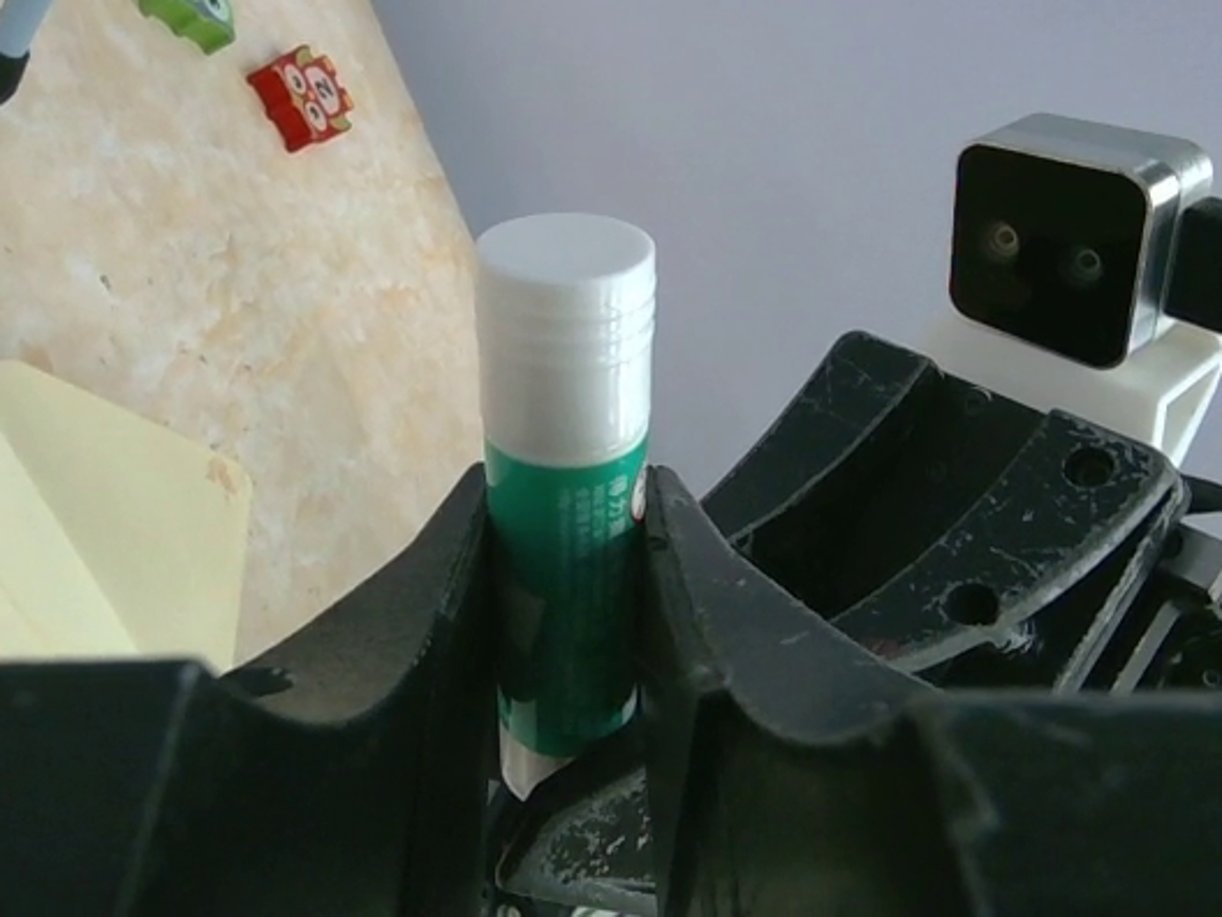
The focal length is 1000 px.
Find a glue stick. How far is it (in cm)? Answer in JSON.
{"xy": [565, 285], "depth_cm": 9.9}
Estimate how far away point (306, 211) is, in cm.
57.0
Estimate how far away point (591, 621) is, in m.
0.123
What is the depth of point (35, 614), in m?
0.332
